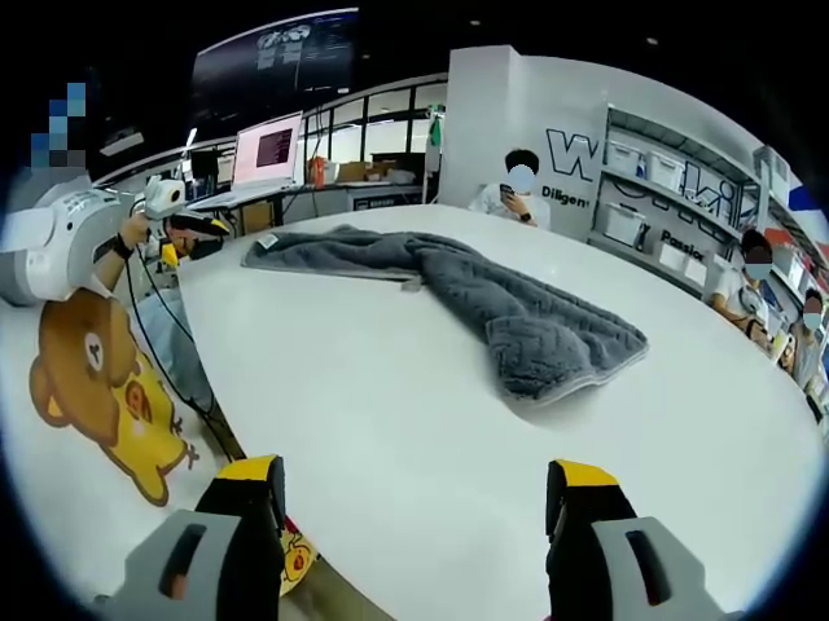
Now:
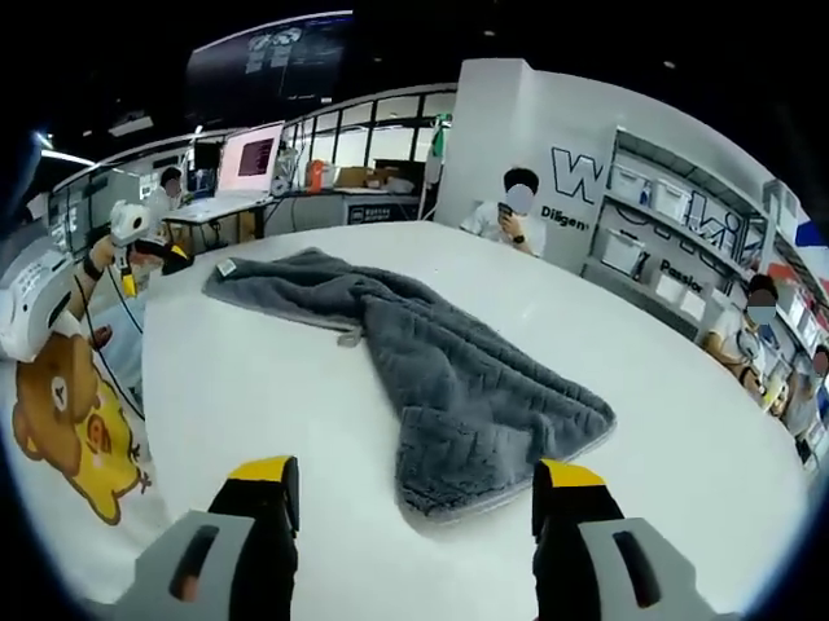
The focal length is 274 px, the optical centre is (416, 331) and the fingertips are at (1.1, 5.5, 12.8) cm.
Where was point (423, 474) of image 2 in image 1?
[525, 361]
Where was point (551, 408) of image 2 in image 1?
[596, 329]
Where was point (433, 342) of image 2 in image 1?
[491, 279]
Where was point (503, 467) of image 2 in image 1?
[583, 354]
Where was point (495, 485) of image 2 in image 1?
[582, 365]
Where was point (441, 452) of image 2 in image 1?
[534, 344]
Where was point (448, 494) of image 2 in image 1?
[552, 373]
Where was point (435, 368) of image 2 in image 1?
[501, 294]
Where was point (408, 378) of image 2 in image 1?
[482, 301]
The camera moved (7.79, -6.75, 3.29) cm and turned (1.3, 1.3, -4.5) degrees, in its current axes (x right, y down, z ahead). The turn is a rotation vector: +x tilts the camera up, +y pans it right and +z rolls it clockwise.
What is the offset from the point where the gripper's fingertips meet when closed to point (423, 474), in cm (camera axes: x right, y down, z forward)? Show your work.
Same point in image 1: (525, 361)
Lens distortion: too large to triangulate
Depth by eye ≈ 18.3 cm
Right of the camera ≈ 0.5 cm
Down from the camera ≈ 10.6 cm
Offset = (right, down, depth) - fingertips = (0.5, 10.6, 18.3) - (1.1, 5.5, 12.8) = (-0.6, 5.1, 5.5) cm
Between the fingers? no
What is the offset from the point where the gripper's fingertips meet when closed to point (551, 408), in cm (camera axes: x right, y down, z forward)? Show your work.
Same point in image 1: (596, 329)
Lens distortion: too large to triangulate
Depth by eye ≈ 27.7 cm
Right of the camera ≈ 15.3 cm
Down from the camera ≈ 8.7 cm
Offset = (right, down, depth) - fingertips = (15.3, 8.7, 27.7) - (1.1, 5.5, 12.8) = (14.2, 3.2, 14.9) cm
Between the fingers? no
